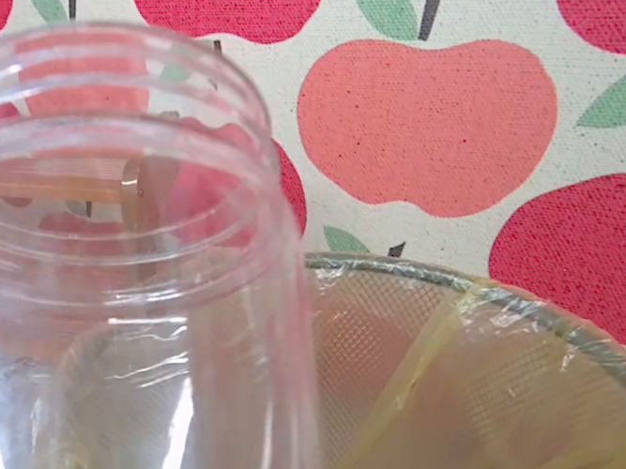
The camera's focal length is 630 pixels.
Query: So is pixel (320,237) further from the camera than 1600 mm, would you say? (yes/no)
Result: No.
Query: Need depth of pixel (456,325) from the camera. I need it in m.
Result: 0.37 m.
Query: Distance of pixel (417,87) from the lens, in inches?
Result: 23 in.
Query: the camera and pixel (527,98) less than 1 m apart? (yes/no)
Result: Yes.
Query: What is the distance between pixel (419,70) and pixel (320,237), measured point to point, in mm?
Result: 159 mm.
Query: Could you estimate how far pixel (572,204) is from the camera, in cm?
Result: 58 cm.
